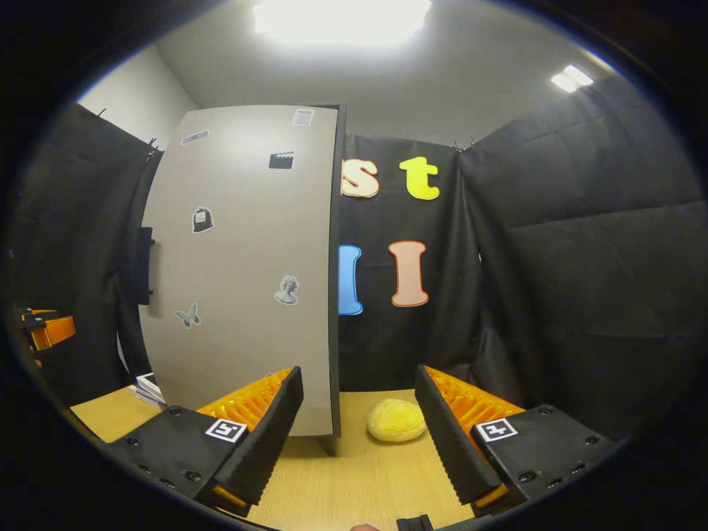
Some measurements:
Q: distance between pixel (490, 391) and pixel (523, 395) in centimeters? Roughly is fine. Approximately 15 cm
which one closer to camera, pixel (394, 170) or pixel (523, 395)? Pixel (523, 395)
What distance separates pixel (355, 204) from pixel (452, 246) in centimeters? Roughly is fine. Approximately 45 cm
What's the spatial distance between pixel (394, 170) and pixel (521, 359) in centimeters? Roughly is fine. Approximately 101 cm
Tell me the distance from the camera to pixel (490, 391). In centimeters, please. Roughly is fine. Approximately 66 cm
Does the gap between the lens and pixel (521, 359) exceed 40 cm? Yes
